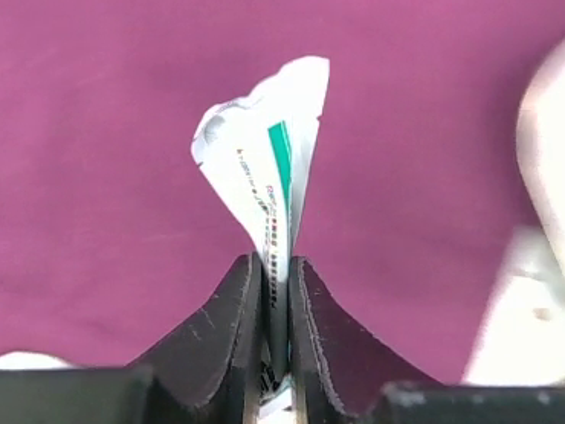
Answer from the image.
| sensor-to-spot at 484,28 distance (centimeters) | 18.6 |
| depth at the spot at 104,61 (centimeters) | 18.4 |
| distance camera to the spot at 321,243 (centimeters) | 20.2 |
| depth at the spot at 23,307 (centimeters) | 20.4 |
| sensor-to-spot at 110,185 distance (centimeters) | 19.4 |
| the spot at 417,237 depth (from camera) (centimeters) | 20.3 |
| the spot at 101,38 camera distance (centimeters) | 18.2 |
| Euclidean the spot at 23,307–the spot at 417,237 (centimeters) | 13.6 |
